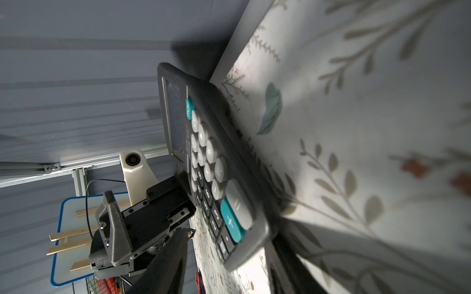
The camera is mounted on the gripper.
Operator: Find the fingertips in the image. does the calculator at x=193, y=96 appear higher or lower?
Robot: higher
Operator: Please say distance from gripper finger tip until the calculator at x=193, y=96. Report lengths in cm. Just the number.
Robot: 8.0
